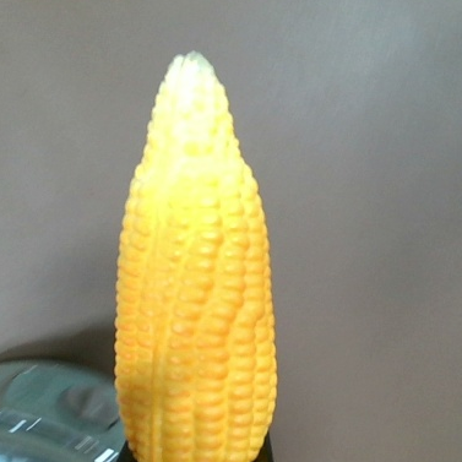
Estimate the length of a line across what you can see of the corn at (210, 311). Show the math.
Actual size ≈ 4.3 cm
Edge pixels: (118, 311), (272, 311)
Size in the image = 272 − 118 = 154 px
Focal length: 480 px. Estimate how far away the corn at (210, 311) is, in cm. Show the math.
Depth = focal length × actual size ÷ size in the image = 480 × 4.3 ÷ 154 = 13.4 cm
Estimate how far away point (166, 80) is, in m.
0.130
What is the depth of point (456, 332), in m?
0.398
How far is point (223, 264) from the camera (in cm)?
12.2
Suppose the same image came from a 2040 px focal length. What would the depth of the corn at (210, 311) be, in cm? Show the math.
Depth = focal length × actual size ÷ size in the image = 2040 × 4.3 ÷ 154 = 57.0 cm
